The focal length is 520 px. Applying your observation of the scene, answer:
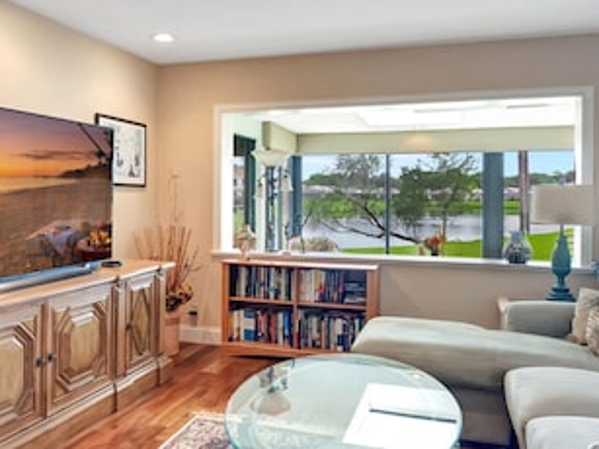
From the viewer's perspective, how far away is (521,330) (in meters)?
3.23

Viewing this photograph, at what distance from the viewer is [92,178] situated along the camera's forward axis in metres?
3.20

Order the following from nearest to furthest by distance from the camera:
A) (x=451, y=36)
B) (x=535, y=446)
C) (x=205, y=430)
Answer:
1. (x=535, y=446)
2. (x=205, y=430)
3. (x=451, y=36)

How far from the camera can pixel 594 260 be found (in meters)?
3.75

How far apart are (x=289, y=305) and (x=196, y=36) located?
7.08 ft

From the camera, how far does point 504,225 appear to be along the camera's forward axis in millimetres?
5930

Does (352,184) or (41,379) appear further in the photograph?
(352,184)

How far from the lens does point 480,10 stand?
3.18 metres

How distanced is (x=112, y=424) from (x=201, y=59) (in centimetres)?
285

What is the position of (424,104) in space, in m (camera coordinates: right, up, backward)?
(0.95, 0.93, -4.05)

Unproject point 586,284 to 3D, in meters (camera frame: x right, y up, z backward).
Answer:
(1.99, -0.41, -3.78)

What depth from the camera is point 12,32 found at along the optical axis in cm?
296

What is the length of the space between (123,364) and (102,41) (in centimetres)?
229

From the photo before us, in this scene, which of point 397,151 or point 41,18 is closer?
point 41,18

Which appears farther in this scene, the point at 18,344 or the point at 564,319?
the point at 564,319

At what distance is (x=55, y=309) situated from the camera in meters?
2.63

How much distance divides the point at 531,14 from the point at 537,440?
252 cm

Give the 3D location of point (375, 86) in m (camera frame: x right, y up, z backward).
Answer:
(0.58, 1.07, -4.05)

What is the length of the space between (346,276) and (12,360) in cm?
239

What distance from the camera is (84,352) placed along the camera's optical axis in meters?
2.86

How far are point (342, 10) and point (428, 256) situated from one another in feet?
6.87

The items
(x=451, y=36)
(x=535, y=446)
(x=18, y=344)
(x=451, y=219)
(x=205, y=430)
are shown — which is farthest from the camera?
(x=451, y=219)

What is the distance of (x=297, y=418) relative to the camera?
81.7 inches
